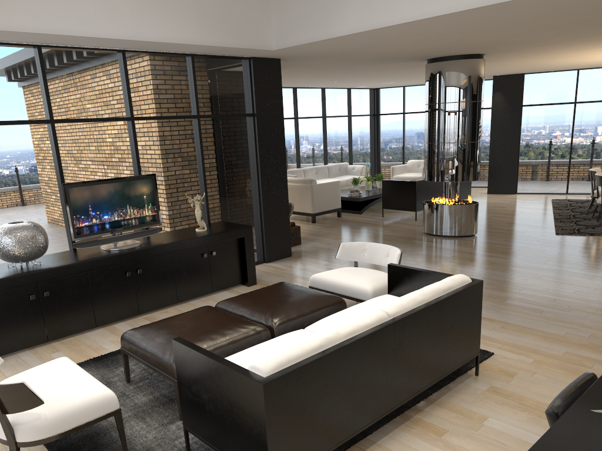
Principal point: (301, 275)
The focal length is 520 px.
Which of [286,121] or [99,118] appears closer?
[99,118]

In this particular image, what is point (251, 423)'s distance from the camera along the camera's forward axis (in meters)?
2.51

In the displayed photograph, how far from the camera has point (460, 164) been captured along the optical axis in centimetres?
801

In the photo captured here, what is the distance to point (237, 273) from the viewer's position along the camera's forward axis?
6289 millimetres

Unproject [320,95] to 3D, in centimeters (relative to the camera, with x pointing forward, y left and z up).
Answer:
(1307, -48, 453)

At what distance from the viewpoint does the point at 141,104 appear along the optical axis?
5.83 meters

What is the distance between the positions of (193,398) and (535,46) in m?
6.83

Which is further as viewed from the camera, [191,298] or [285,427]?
[191,298]

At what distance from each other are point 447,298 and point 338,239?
17.6ft

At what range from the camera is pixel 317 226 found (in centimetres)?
980

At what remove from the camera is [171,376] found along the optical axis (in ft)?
11.2

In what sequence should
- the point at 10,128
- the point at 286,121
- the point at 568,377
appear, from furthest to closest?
the point at 286,121, the point at 10,128, the point at 568,377

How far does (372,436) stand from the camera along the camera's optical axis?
3213 mm

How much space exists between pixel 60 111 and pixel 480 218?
24.3 feet

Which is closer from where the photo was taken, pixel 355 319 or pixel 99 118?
pixel 355 319

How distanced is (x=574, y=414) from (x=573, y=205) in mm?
10482

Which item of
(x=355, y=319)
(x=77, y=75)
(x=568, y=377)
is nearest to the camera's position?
(x=355, y=319)

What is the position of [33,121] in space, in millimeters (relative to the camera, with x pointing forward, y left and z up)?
(5061, 2606, 1503)

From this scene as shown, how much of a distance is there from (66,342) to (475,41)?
18.9ft

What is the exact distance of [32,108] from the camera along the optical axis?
508cm

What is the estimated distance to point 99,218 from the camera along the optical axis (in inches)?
206

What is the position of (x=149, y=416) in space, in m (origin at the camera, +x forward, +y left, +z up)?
(3.54, 1.04, -0.96)

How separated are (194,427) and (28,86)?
13.0 feet
